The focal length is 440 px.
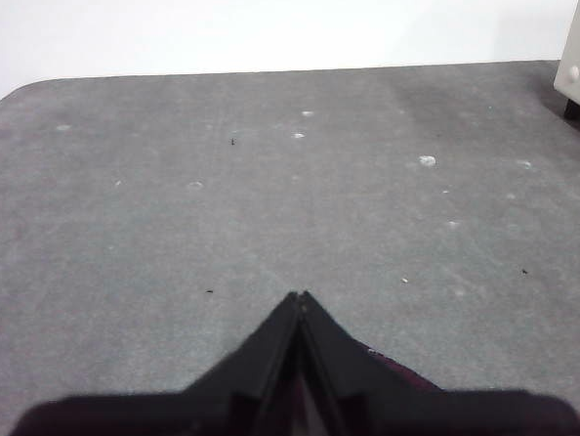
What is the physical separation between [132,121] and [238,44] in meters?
0.236

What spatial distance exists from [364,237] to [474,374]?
0.442 feet

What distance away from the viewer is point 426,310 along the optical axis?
0.284m

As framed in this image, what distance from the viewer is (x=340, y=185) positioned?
419 millimetres

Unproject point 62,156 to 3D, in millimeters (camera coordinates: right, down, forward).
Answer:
(-242, -65, 481)

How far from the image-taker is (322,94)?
0.627 meters

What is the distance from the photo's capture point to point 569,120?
525 mm

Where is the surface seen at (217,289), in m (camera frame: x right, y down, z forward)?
(-0.050, 0.049, 0.305)

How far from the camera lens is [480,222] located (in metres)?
0.362

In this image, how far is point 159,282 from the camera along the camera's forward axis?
31.3cm

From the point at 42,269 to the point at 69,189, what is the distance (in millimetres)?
118

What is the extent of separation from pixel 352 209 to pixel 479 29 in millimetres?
499

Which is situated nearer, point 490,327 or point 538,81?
point 490,327

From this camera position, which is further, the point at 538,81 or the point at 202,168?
the point at 538,81

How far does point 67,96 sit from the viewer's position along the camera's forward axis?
2.122 ft

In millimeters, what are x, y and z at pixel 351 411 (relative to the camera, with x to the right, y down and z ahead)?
(8, 27, 62)

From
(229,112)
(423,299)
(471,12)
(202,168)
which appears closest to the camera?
(423,299)

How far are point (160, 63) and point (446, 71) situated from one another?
1.483ft

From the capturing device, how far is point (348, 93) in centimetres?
62.8

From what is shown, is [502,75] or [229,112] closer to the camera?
[229,112]

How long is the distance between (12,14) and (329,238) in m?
0.617

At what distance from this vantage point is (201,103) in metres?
0.612

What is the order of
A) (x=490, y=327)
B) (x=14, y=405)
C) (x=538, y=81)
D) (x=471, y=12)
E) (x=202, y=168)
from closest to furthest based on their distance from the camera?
(x=14, y=405)
(x=490, y=327)
(x=202, y=168)
(x=538, y=81)
(x=471, y=12)
